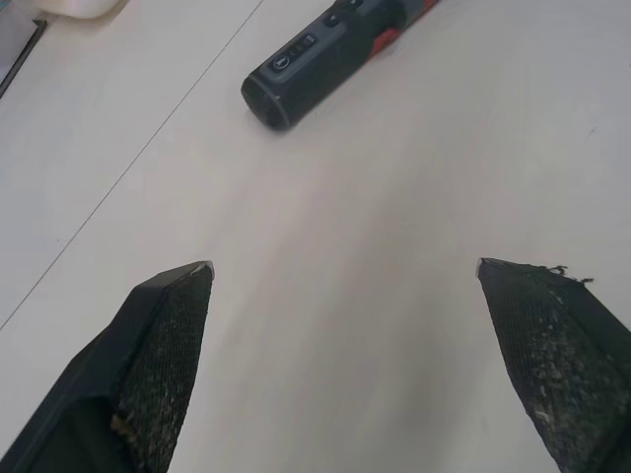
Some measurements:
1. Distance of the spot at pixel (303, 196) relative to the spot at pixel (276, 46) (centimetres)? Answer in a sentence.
In the real scene, the spot at pixel (276, 46) and the spot at pixel (303, 196) are separated by 11.5 centimetres, point to point.
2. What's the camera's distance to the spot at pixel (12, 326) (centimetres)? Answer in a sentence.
The distance from the camera to the spot at pixel (12, 326) is 22.5 centimetres.
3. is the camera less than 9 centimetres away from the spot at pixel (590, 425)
yes
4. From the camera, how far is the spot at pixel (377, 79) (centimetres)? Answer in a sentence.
Relative to the camera, the spot at pixel (377, 79) sits at a depth of 22.8 centimetres.
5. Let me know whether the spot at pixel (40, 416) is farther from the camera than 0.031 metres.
yes
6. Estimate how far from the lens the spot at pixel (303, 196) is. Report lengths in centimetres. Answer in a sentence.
In this image, the depth of the spot at pixel (303, 196) is roughly 21.0 centimetres.
